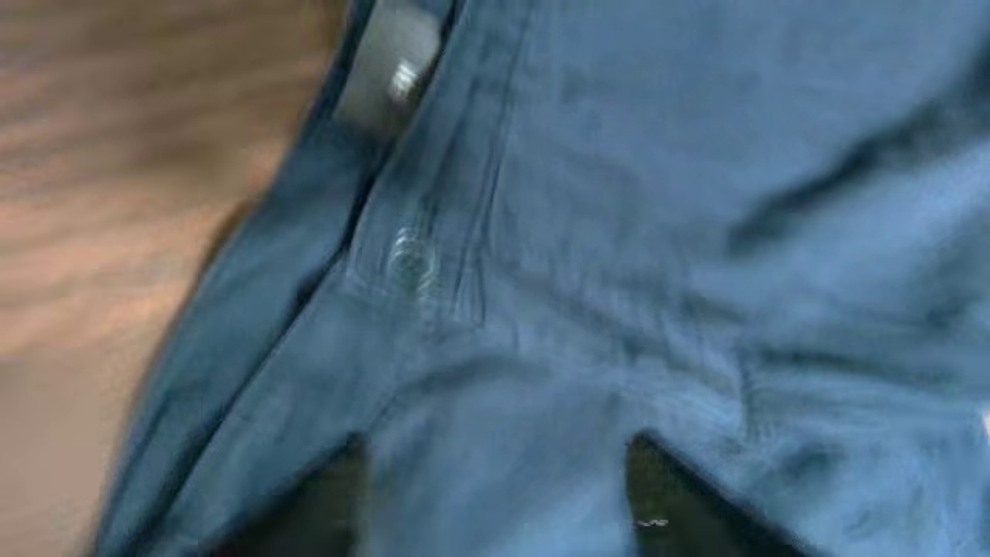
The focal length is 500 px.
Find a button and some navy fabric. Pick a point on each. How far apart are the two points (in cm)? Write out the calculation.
Button: pixel (413, 269), depth ≈ 17.2 cm
Navy fabric: pixel (682, 175), depth ≈ 19.6 cm
Gap in the image plane ≈ 10.8 cm
Depth gap = 19.6 - 17.2 = 2.4 cm
Straight-line distance = sqrt(gap in the image plane^2 + depth gap^2) = sqrt(10.8^2 + 2.4^2) = 11.1 cm
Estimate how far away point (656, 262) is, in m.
0.200
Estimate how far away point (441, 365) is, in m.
0.181
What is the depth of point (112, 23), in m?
0.134
